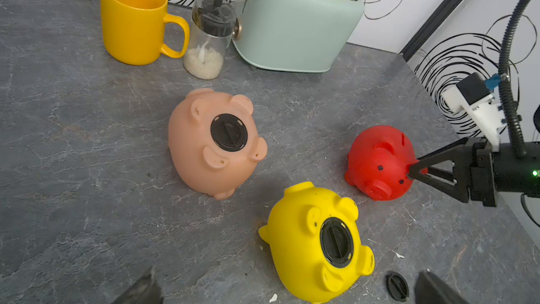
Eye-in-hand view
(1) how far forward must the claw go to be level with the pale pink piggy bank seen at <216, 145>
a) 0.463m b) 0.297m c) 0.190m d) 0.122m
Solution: c
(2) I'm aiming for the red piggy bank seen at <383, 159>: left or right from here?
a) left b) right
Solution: b
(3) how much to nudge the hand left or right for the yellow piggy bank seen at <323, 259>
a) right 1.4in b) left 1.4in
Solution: a
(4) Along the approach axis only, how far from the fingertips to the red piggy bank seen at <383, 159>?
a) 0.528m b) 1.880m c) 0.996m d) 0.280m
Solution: d
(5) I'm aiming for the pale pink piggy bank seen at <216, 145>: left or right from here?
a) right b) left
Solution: b
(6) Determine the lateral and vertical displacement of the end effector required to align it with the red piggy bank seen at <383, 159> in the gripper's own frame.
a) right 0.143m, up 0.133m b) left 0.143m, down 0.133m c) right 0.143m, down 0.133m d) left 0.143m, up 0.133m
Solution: c
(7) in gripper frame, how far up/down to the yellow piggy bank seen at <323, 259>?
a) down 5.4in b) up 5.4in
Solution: a
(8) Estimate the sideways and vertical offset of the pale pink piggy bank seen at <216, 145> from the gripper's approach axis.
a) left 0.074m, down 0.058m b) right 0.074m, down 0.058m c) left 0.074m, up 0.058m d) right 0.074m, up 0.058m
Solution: a
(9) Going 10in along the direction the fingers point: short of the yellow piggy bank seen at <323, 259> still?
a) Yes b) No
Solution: b
